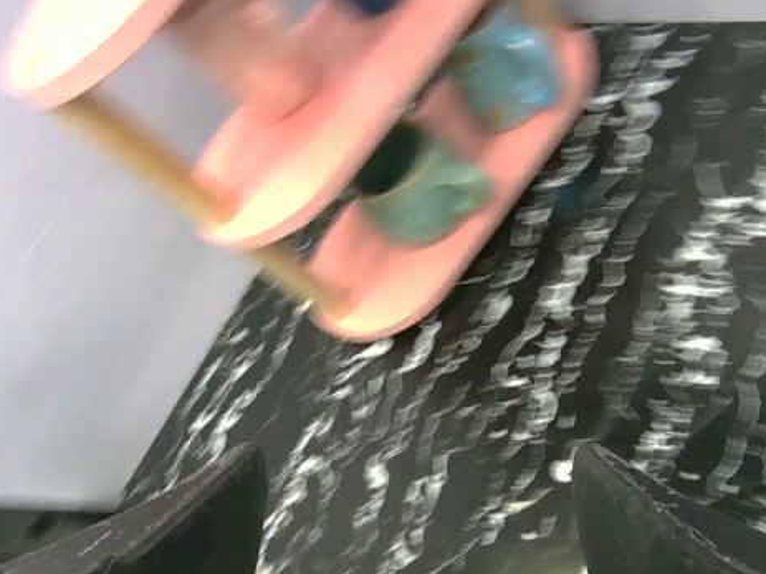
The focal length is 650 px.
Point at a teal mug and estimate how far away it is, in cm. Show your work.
Position in the image: (417, 189)
Endpoints: (384, 236), (452, 148)
Size in the image = sqrt((452 - 384)^2 + (236 - 148)^2) = 111 px
Actual size ≈ 9.9 cm
Depth = focal length * actual size / size in the image = 650 * 9.9 / 111 = 58.0 cm
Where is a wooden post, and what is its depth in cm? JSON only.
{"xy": [90, 114], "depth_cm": 41.9}
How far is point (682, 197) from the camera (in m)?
0.549
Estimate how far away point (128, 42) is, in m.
0.359
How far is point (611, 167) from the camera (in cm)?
59.9
